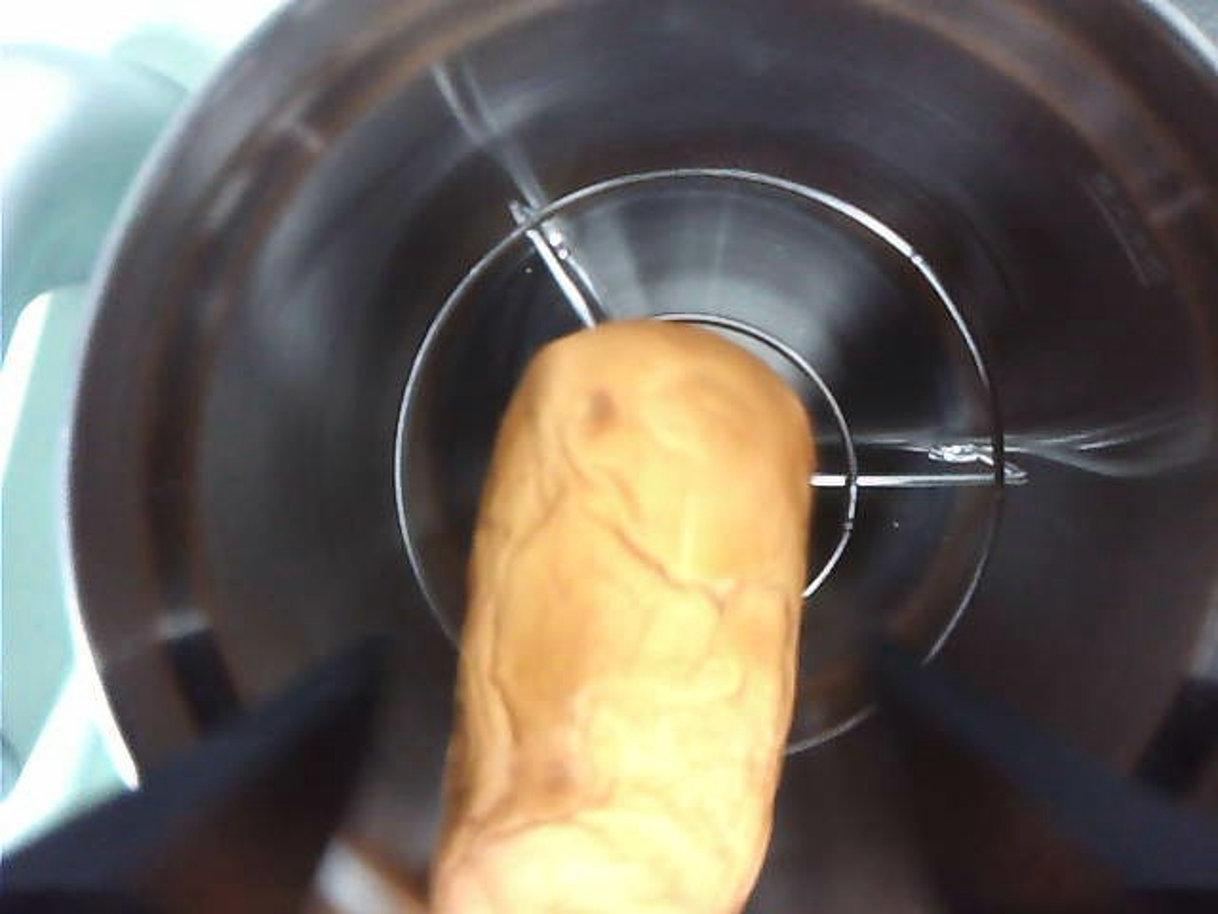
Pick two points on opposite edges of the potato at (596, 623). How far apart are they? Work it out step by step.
Physical size ≈ 4.4 cm
Endpoints: (468, 608), (795, 648)
Size in pixels = sqrt((795 - 468)^2 + (648 - 608)^2) = 329 px
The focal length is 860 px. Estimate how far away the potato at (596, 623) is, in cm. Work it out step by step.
Depth = focal length * physical size / size in pixels = 860 * 4.4 / 329 = 11.5 cm
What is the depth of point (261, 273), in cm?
10.6
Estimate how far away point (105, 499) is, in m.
0.103
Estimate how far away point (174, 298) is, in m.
0.100
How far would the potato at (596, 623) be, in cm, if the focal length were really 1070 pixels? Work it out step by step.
Depth = focal length * physical size / size in pixels = 1070 * 4.4 / 329 = 14.3 cm
